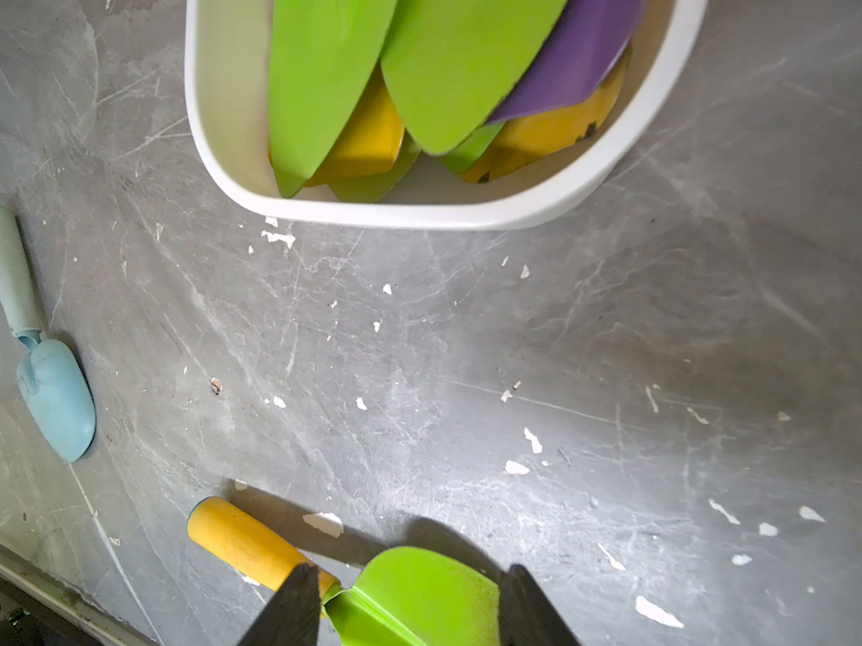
Operator: What's the spacing between the jaw tips and the shovel at column 51, row 381? Use centimetres. Format: JSON
Robot: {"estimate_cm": 33.7}
Operator: Need the left-right offset of the yellow handle at column 245, row 544 wrt the fingertips. Use centimetres. Format: JSON Positive means right.
Robot: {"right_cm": -8.3}
Operator: Robot self-check: advance 20 centimeters in gripper direction; still short of the yellow handle at column 245, row 544? Format: JSON
Robot: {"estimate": false}
